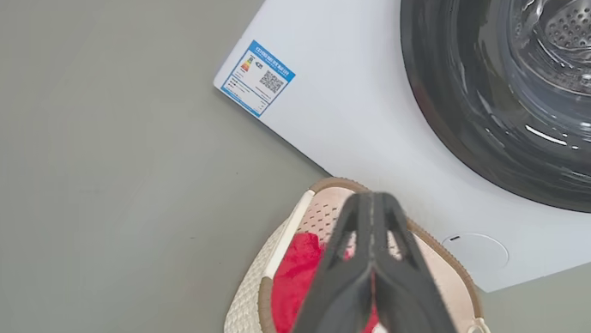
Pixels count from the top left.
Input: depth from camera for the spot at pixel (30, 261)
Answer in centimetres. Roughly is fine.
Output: Relative to the camera, the spot at pixel (30, 261) sits at a depth of 47 centimetres.
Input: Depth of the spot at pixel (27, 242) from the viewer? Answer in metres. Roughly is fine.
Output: From where the picture was taken, the spot at pixel (27, 242) is about 0.47 metres away.
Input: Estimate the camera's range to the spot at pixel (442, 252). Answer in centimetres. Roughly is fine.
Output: The spot at pixel (442, 252) appears at a camera distance of 55 centimetres.
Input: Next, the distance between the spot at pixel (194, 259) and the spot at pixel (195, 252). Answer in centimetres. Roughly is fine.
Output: Straight-line distance, the spot at pixel (194, 259) to the spot at pixel (195, 252): 1 centimetre.
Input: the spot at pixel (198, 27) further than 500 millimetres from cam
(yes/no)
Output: yes
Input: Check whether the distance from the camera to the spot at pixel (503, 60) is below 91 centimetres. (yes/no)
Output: yes
